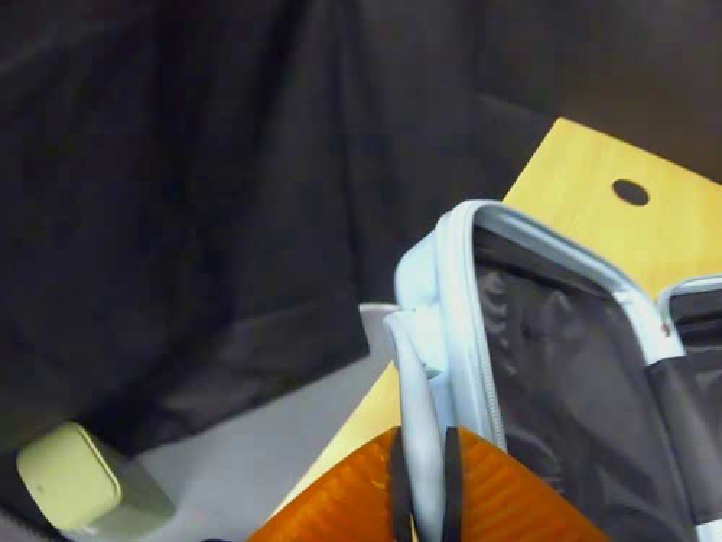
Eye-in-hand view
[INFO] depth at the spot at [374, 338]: 118.9 centimeters
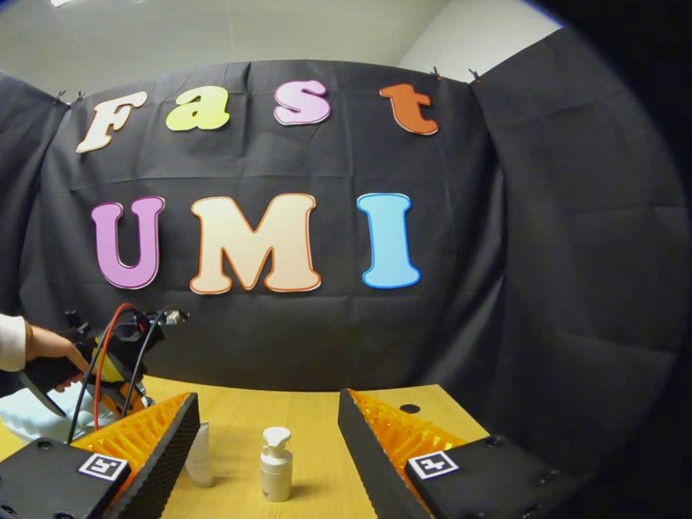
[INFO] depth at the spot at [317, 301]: 75.8 centimeters
